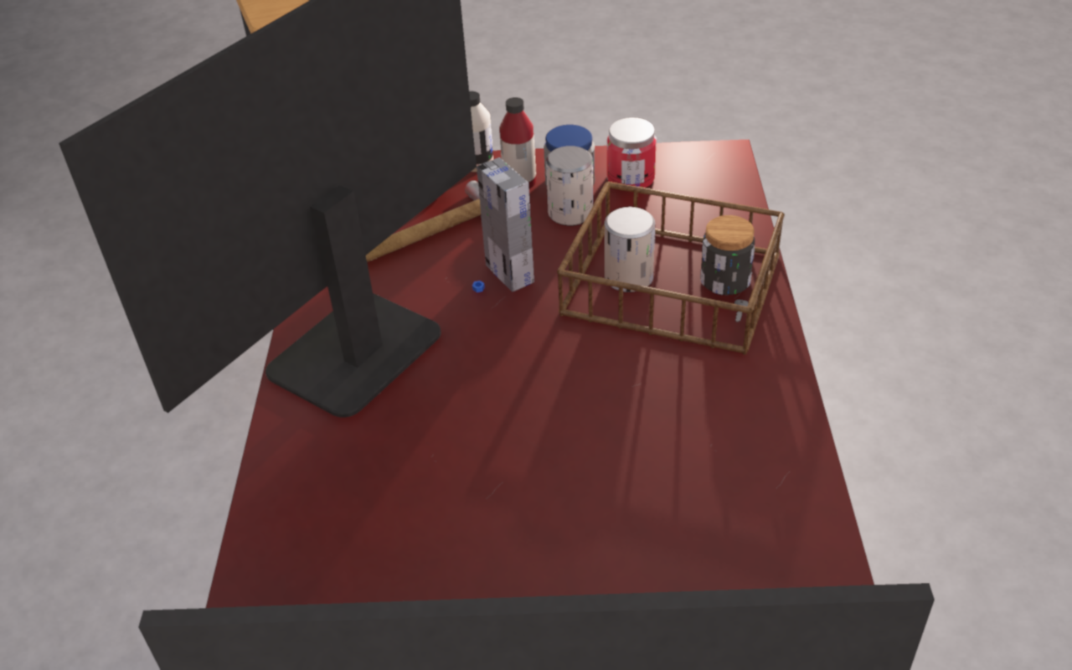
How far does the camera sit from the jar at (631, 152)?
A: 6.4 metres
B: 1.8 metres
C: 12.1 metres
D: 3.4 metres
B
Find out if point (501, 36) is farther than 9 metres from the camera
A: No
B: Yes
A
Find the distance between the can at (630, 247) and the camera.
A: 1.6 metres
B: 2.8 metres
A
From where this photo was taken, how far away is the bottle at (517, 141)?
A: 1.2 metres
B: 0.9 metres
C: 2.6 metres
D: 1.8 metres
D
Based on this photo, what's the distance between the monitor at (281, 194) and the bottle at (517, 141)? Round it.
0.6 metres
how far away is the monitor at (281, 194) from the camera in this shot
A: 1.3 metres
B: 0.8 metres
A
